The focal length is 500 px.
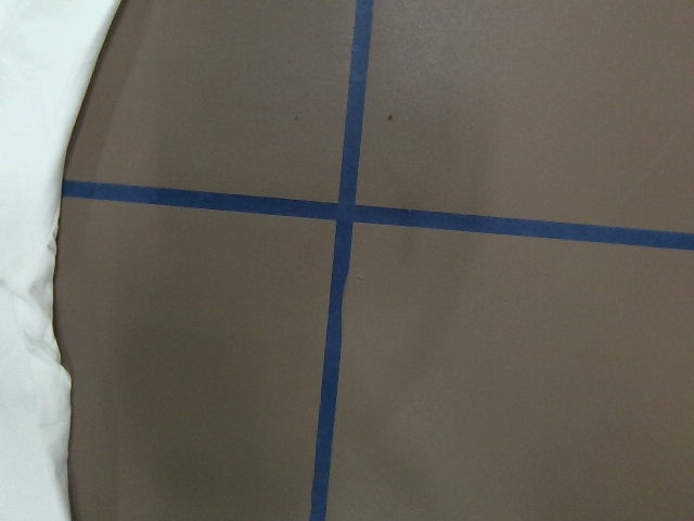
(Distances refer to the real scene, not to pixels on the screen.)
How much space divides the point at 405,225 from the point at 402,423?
119mm

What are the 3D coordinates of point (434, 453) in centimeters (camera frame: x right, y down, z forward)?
(5.2, 11.7, 30.2)

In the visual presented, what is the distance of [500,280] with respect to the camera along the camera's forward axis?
0.297m

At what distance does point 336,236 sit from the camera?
0.966 ft

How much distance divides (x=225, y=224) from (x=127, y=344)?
0.092 m

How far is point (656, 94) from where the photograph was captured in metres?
0.292

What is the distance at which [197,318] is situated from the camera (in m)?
0.296

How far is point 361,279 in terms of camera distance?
296 millimetres

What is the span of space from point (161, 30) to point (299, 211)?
130mm

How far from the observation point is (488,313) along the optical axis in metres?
0.298

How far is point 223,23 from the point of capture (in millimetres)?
288

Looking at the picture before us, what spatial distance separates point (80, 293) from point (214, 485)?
139 millimetres

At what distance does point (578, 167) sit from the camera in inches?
11.56

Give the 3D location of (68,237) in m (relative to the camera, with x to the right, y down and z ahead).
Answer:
(-0.164, -0.013, 0.294)

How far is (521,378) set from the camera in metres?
0.300

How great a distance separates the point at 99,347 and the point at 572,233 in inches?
11.32

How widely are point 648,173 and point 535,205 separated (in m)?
0.070

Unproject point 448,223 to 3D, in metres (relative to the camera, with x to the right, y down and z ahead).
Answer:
(0.059, -0.021, 0.295)
